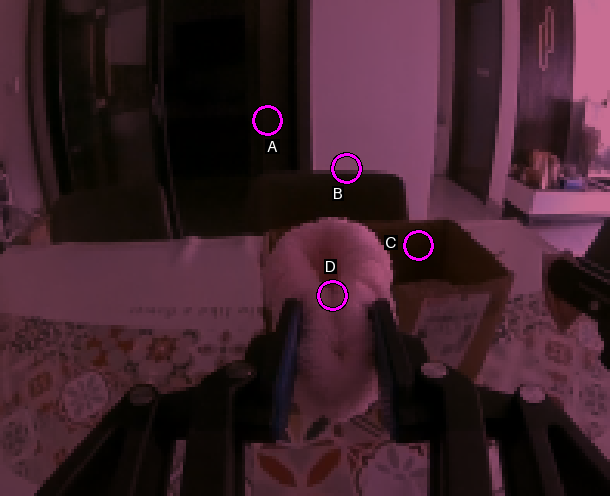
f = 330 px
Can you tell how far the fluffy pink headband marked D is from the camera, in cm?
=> 12.2
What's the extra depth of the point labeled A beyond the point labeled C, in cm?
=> 112.3
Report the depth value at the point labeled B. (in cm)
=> 148.6
